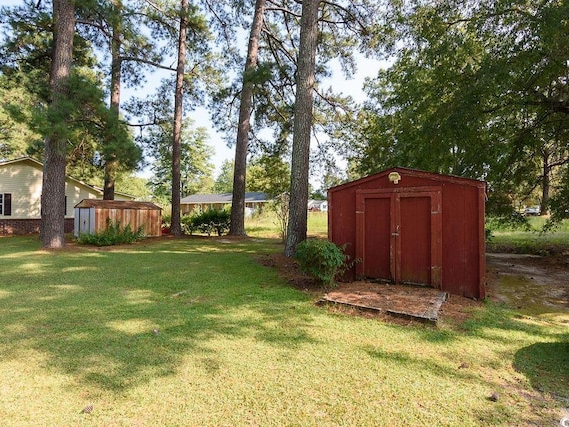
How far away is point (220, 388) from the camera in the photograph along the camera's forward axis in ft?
8.63

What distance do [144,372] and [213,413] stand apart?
892 millimetres

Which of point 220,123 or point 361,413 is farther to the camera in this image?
point 220,123

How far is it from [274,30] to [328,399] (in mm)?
17554

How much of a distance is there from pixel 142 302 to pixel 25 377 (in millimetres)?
2225

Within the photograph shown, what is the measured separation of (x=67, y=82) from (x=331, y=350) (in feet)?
38.0

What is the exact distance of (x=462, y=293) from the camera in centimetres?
548

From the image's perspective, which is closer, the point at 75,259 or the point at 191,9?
the point at 75,259

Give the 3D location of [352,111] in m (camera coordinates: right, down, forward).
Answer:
(2.84, -4.25, 13.92)

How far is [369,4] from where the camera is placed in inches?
414

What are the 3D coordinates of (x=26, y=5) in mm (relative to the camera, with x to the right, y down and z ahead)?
(-9763, -7874, 12517)

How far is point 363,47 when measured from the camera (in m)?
11.7

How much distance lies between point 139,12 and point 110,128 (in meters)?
7.35

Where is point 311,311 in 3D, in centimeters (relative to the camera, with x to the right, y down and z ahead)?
(38, 137, 466)

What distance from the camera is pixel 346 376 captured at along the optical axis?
2.85 metres

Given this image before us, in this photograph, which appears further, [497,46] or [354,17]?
[354,17]

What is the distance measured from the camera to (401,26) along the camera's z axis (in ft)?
34.6

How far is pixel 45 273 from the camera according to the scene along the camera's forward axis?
22.9ft

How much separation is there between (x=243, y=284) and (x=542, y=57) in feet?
26.8

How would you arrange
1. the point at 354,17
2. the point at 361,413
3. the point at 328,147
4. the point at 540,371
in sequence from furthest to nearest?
1. the point at 328,147
2. the point at 354,17
3. the point at 540,371
4. the point at 361,413

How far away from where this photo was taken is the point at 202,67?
18.0m

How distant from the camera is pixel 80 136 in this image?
44.5 ft

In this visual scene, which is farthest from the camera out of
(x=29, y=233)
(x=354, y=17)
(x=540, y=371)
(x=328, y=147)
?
(x=29, y=233)
